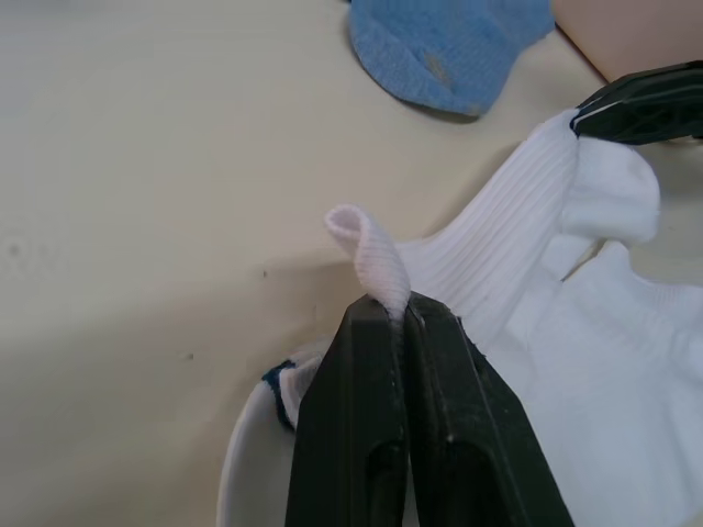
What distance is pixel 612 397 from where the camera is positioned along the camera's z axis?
140mm

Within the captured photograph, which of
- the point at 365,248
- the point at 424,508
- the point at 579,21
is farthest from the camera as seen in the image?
the point at 579,21

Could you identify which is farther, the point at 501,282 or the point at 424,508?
the point at 501,282

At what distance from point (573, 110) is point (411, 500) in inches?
7.66

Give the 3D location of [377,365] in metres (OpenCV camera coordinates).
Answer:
(0.004, 0.016, 0.068)

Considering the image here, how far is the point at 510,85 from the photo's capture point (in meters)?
0.240

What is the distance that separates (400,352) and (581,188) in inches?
5.41

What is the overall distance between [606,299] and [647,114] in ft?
0.305

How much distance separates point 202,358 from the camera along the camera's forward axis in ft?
0.349

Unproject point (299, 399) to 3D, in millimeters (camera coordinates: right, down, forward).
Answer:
(-11, 30, 94)

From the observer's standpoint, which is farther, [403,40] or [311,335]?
[403,40]

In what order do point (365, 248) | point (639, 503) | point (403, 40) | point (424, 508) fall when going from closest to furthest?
1. point (424, 508)
2. point (365, 248)
3. point (639, 503)
4. point (403, 40)

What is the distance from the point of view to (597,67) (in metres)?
0.304

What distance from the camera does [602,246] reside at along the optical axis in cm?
17.7

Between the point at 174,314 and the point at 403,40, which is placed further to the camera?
the point at 403,40

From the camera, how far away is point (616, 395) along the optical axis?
0.464 feet

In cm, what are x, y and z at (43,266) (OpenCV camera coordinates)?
(-7.6, 0.1, 10.5)

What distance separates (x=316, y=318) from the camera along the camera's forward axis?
0.412 feet

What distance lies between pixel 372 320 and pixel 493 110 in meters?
0.184

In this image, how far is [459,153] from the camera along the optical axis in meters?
0.199

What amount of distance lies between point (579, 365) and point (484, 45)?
17.5 centimetres

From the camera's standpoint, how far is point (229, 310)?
11.7 centimetres

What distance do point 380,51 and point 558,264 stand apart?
0.120 metres
